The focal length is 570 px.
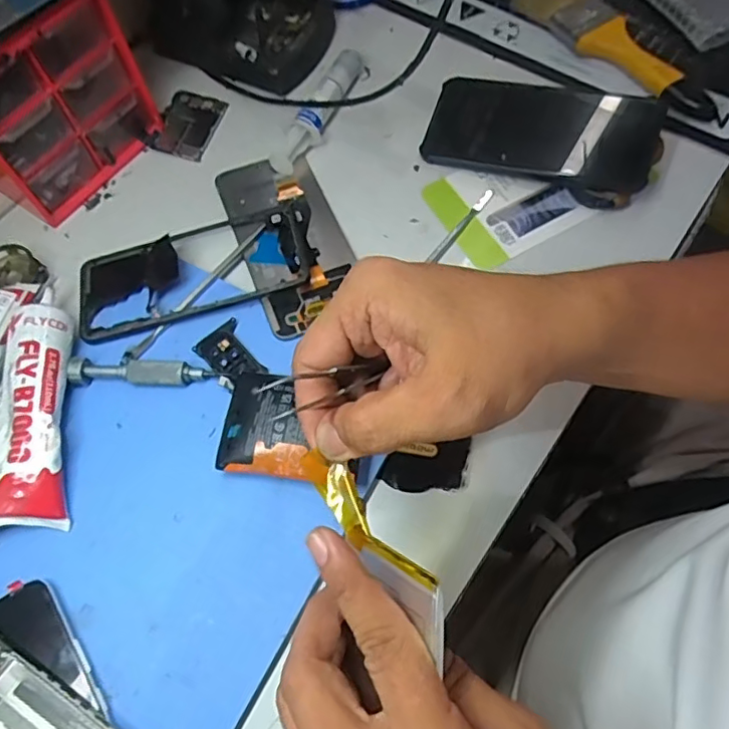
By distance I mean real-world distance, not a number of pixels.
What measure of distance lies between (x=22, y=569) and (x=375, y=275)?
27.5 cm

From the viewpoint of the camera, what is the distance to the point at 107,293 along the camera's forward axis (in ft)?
1.340

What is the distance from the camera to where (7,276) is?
1.356ft

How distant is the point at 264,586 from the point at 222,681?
0.050m

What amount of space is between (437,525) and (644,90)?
1.304 ft

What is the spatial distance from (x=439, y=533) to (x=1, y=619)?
24.4cm

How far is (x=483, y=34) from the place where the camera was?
515mm

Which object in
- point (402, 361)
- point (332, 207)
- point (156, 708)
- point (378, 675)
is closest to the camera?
point (378, 675)

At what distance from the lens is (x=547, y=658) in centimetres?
36.1

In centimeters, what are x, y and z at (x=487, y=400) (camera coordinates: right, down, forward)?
(4.5, 1.3, 21.0)

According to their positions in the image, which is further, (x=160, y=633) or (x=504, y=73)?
(x=504, y=73)

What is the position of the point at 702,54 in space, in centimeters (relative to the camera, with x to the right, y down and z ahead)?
(28.5, -26.1, 48.4)

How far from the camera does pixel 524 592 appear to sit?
47.2cm

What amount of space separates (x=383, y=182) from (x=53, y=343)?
0.865 ft

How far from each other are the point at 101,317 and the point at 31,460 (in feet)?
0.364

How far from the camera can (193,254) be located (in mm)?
425

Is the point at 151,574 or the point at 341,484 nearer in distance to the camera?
the point at 341,484

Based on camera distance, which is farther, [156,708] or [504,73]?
[504,73]

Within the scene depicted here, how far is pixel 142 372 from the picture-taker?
364 millimetres

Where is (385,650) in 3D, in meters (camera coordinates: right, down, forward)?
(0.007, 0.099, 0.198)

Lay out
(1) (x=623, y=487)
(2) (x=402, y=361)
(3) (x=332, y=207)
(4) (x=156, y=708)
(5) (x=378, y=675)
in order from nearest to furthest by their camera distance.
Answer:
(5) (x=378, y=675) → (2) (x=402, y=361) → (4) (x=156, y=708) → (3) (x=332, y=207) → (1) (x=623, y=487)

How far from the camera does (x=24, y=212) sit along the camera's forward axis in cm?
45.4

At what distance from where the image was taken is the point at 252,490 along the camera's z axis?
0.343 m
